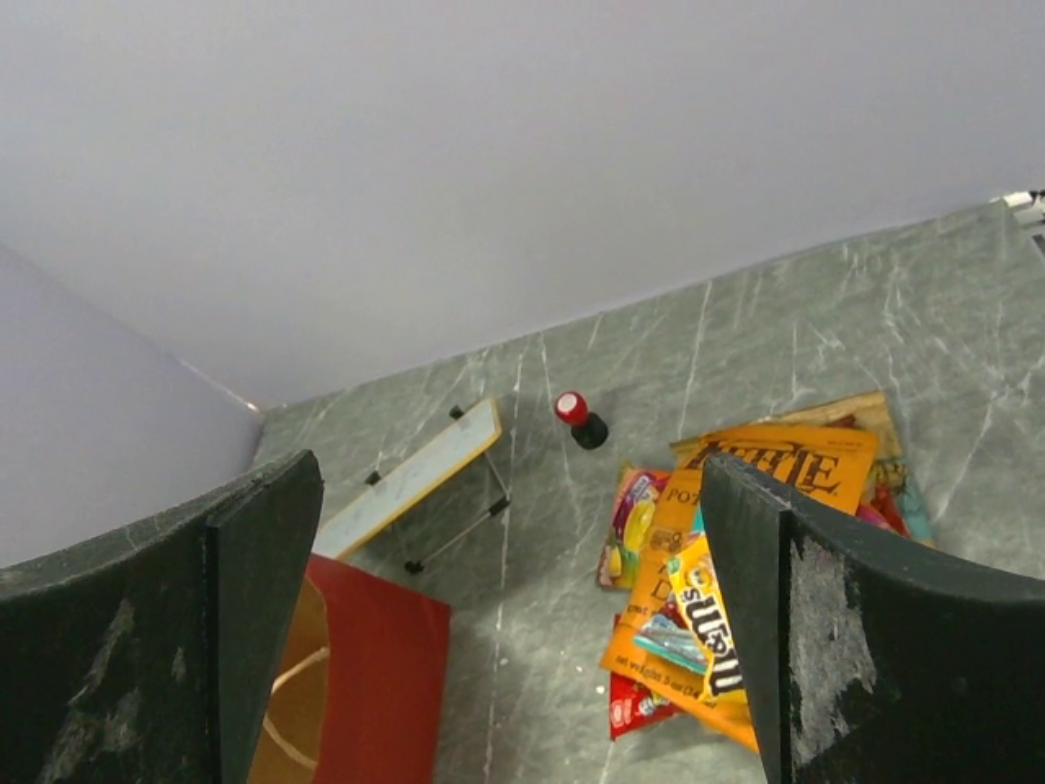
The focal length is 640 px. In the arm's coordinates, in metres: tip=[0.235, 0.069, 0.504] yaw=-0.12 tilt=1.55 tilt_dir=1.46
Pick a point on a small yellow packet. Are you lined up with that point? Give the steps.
Small yellow packet: at (691, 572)
Where the gripper would land, going straight down: (823, 759)
Error right in the image: about -0.049 m
Error up in the image: about 0.110 m
Image right, in the arm's axes = (cos(yaw), sin(yaw)) = (cos(-0.12), sin(-0.12)) = (0.993, -0.120)
Image up, in the arm's axes = (-sin(yaw), cos(yaw)) = (0.120, 0.993)
Move = error right * image right + error up * image up = -0.049 * (0.993, -0.120) + 0.110 * (0.120, 0.993) = (-0.035, 0.115) m
New position = tip + move = (0.235, 0.069) + (-0.035, 0.115) = (0.200, 0.184) m
Distance to move = sqrt((-0.035)^2 + 0.115^2) = 0.120 m
Lined up (within 0.02 m)? 0.120 >= 0.02, so no
